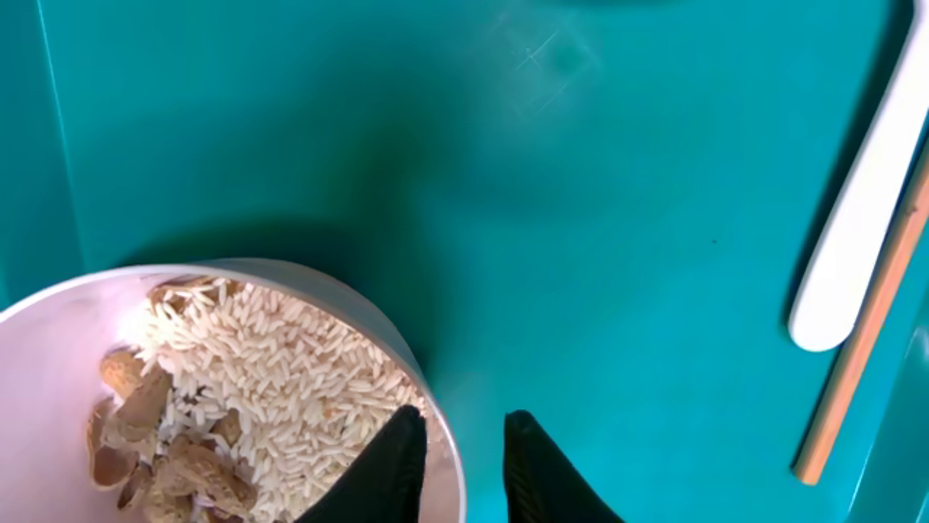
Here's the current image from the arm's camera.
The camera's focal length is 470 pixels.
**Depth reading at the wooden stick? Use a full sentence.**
From the viewpoint of this photo, the wooden stick is 15.7 cm away.

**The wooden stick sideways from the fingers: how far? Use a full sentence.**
The off-center distance of the wooden stick from the gripper centerline is 13.5 cm to the right.

